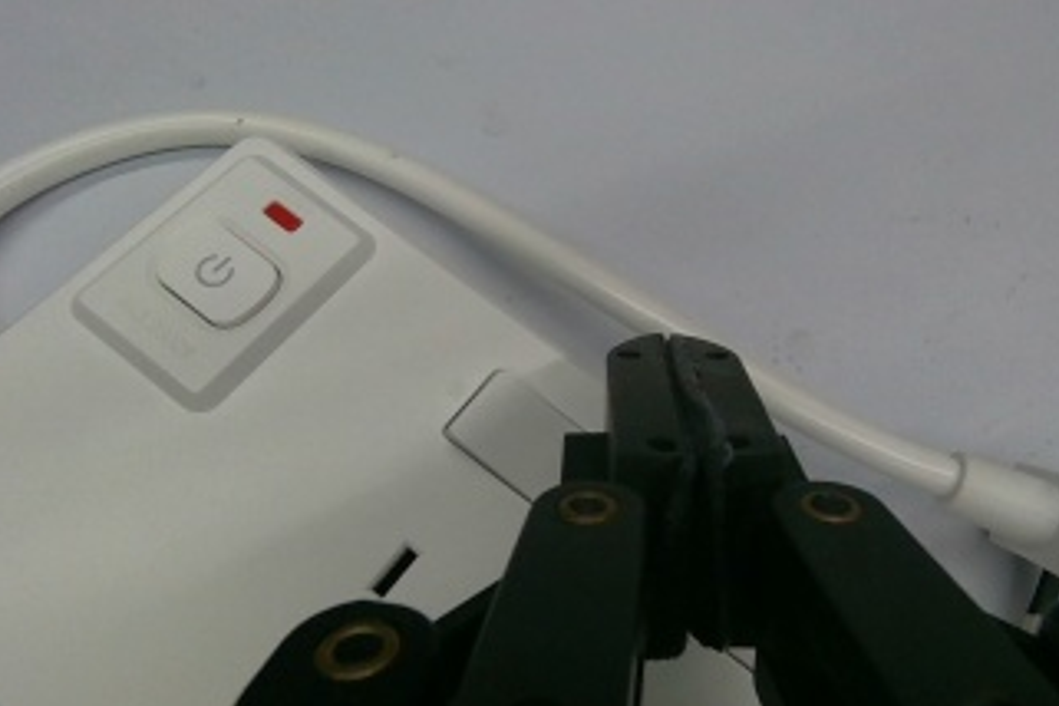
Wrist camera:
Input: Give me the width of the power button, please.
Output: 12 mm
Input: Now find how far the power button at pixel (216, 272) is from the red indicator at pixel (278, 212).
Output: 14 mm
